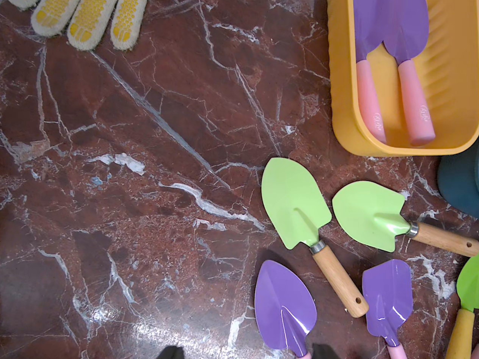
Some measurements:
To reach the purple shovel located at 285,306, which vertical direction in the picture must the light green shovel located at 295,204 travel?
down

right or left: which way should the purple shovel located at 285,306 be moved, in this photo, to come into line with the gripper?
left

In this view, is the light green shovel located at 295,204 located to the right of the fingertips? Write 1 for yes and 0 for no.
1

